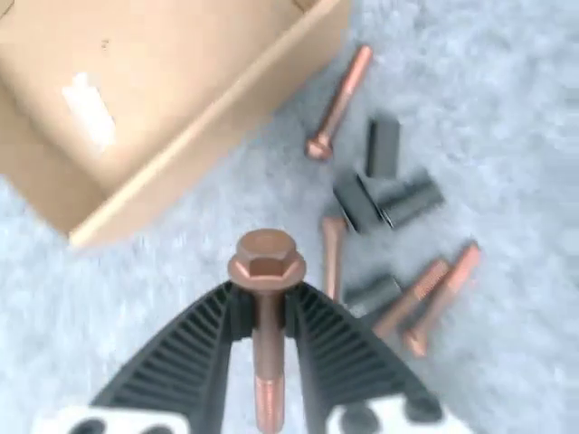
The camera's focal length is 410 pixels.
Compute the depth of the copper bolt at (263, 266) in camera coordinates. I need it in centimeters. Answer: 11.5
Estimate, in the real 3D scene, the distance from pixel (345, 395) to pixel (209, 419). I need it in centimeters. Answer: 2.8
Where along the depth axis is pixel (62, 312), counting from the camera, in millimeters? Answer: 253
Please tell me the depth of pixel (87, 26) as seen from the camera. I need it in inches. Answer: 8.7
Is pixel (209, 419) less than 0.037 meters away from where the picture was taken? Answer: No.
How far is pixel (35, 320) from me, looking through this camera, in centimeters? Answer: 25.5
